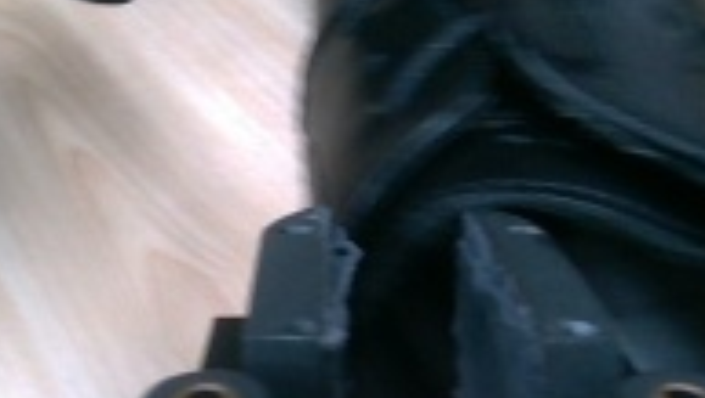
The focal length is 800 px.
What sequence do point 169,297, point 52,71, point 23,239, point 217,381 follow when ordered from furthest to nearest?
point 52,71, point 23,239, point 169,297, point 217,381

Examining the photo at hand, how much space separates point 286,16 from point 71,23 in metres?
0.097

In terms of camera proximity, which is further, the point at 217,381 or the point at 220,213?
the point at 220,213

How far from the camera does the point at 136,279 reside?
248 millimetres

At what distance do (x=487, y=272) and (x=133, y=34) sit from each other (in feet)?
0.797

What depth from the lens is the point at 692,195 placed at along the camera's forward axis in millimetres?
132

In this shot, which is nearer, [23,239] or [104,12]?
[23,239]

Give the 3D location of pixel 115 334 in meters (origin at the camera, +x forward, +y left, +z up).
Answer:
(0.241, 0.073, -0.042)

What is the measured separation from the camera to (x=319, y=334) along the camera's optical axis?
7.6 cm

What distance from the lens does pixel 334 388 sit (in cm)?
7.6

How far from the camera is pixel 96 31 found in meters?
0.308

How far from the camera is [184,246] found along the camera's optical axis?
24.8 cm

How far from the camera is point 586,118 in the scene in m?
0.129

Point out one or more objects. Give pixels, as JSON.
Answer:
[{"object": "shoe", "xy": [494, 16]}]

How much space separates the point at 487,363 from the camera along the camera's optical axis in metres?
0.088

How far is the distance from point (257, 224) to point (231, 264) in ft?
0.048

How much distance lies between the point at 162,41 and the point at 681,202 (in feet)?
0.692

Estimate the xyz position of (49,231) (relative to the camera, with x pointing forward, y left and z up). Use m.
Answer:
(0.270, 0.104, -0.011)
